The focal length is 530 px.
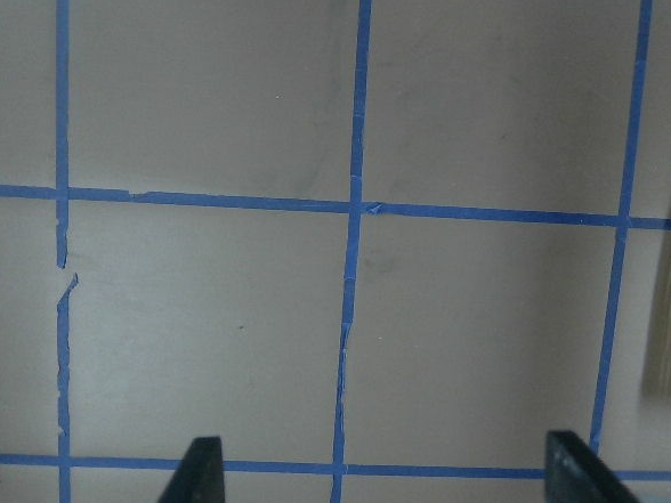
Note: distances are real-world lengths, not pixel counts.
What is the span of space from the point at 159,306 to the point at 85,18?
24.2 cm

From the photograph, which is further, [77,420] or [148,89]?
[77,420]

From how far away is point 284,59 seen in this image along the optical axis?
43.5 centimetres

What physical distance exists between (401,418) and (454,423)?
50mm

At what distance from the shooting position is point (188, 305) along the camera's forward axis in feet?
1.51

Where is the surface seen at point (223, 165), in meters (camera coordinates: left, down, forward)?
(0.094, -0.072, 0.445)

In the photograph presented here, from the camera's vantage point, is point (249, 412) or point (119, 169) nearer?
point (119, 169)

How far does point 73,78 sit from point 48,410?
11.27 inches

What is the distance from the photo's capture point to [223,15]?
1.407 feet

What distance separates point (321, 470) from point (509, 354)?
0.20m

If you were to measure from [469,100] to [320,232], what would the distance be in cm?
16.9

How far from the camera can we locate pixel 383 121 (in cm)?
44.4

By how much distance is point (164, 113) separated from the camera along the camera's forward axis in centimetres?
43.8

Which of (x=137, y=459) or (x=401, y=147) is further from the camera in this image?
(x=137, y=459)

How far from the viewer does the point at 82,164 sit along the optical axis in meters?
0.44

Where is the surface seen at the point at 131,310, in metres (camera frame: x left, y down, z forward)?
(0.176, 0.051, 0.459)

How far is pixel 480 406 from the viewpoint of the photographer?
48.0cm

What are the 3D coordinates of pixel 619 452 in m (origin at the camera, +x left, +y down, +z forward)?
(-0.267, 0.189, 0.490)

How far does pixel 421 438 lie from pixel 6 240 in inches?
15.79

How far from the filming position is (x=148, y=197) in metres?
0.45

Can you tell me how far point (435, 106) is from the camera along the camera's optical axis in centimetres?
44.3
